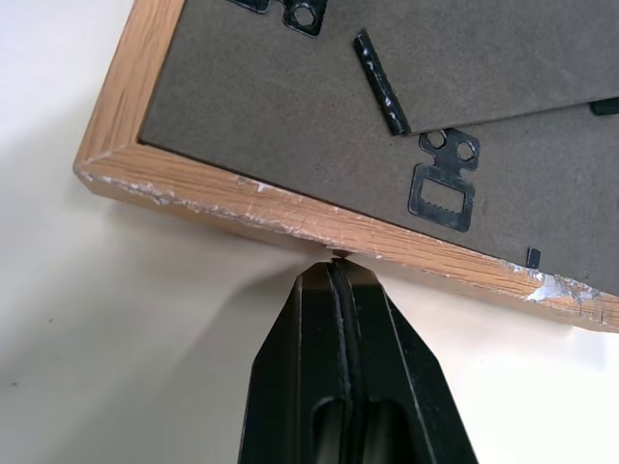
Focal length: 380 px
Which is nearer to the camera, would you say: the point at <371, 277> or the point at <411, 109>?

the point at <371, 277>

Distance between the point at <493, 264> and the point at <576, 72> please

approx. 7.5 centimetres

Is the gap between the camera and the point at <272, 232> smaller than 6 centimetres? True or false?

false

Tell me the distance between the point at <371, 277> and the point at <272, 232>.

approx. 2.2 centimetres

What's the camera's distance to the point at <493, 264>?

approx. 10.0 centimetres

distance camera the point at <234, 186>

approx. 7.3 centimetres

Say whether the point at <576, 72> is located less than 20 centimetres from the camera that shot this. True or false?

true

